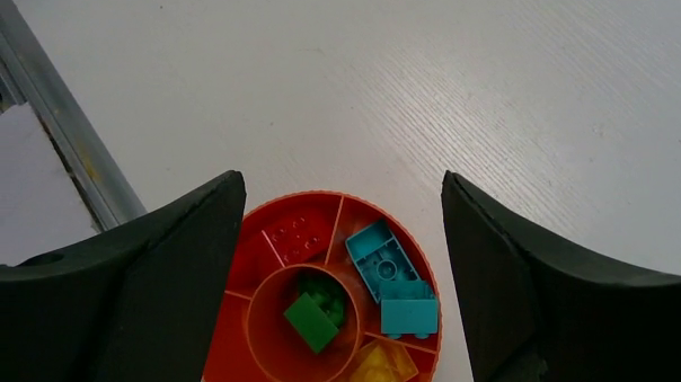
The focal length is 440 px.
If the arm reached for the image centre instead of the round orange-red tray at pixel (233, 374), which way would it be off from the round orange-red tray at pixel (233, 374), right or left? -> right
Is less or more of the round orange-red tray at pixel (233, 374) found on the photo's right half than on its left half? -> less
